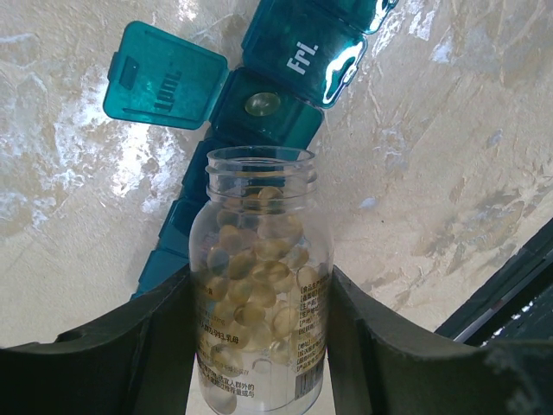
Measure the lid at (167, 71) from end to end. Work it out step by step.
Physical size ≈ 2.8 cm
Opposite edges: (146, 122), (181, 39)
Apparent size = √((181 - 146)² + (122 - 39)²) = 90 px
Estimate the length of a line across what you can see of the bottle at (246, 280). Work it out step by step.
Physical size ≈ 4.5 cm
Opposite edges: (193, 280), (329, 280)
Apparent size = 329 - 193 = 136 px
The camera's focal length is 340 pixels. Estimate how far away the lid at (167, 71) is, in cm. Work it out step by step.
Depth = focal length × physical size / apparent size = 340 × 2.8 / 90 = 10.6 cm
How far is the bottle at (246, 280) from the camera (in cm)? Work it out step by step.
Depth = focal length × physical size / apparent size = 340 × 4.5 / 136 = 11.2 cm
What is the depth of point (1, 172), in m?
0.15
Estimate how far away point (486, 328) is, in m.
0.24
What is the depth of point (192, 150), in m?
0.15
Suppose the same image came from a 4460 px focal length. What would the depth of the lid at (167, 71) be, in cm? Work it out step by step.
Depth = focal length × physical size / apparent size = 4460 × 2.8 / 90 = 138.8 cm
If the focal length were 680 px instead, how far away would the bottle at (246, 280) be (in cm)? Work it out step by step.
Depth = focal length × physical size / apparent size = 680 × 4.5 / 136 = 22.5 cm
